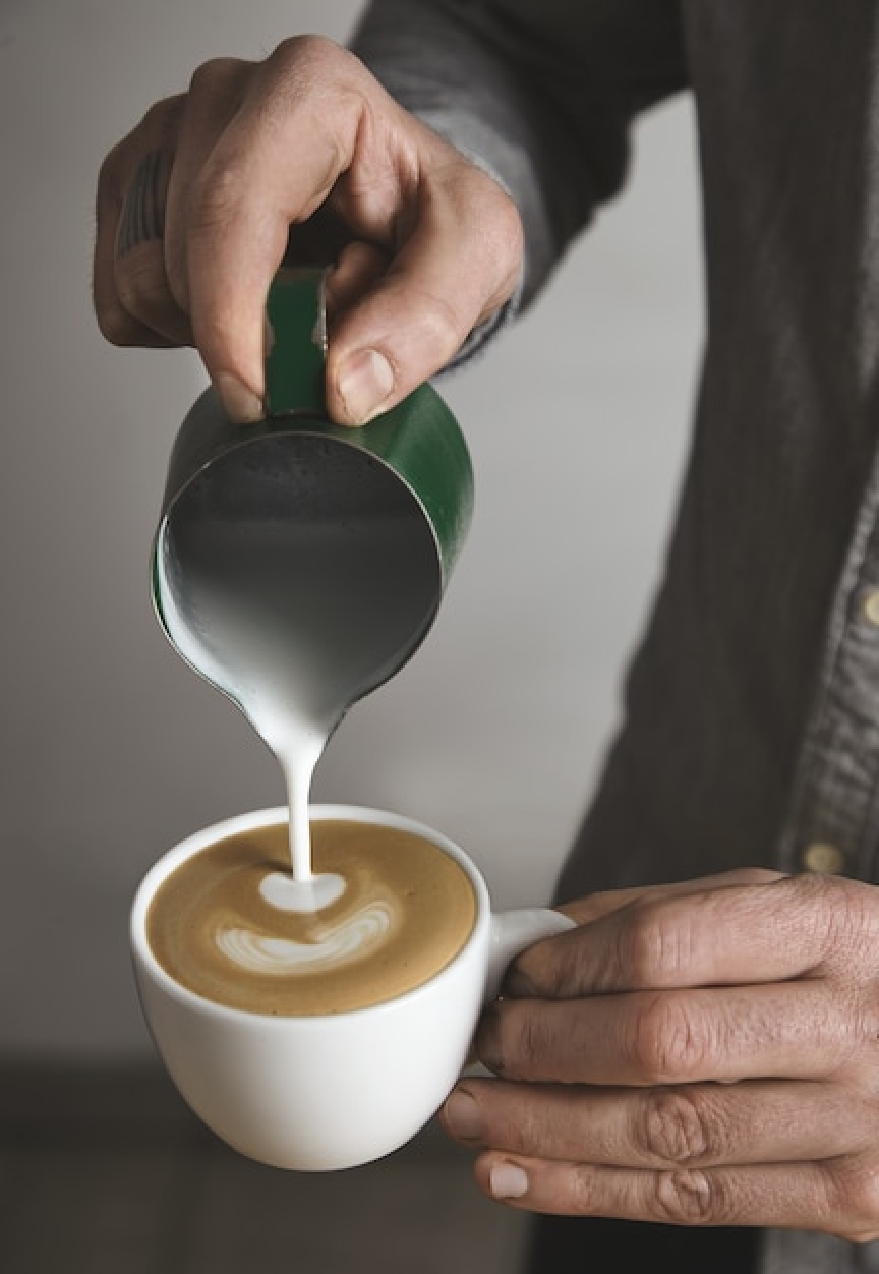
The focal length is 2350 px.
Measure the width of the white ceramic cup at column 326, row 1055 from the image. Give it in millimetres.
Answer:
91
